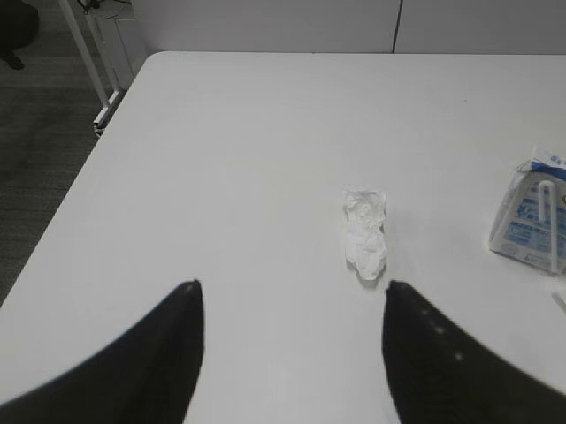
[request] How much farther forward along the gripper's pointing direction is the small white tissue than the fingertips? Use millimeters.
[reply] 311
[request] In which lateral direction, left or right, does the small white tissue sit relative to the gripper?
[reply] right
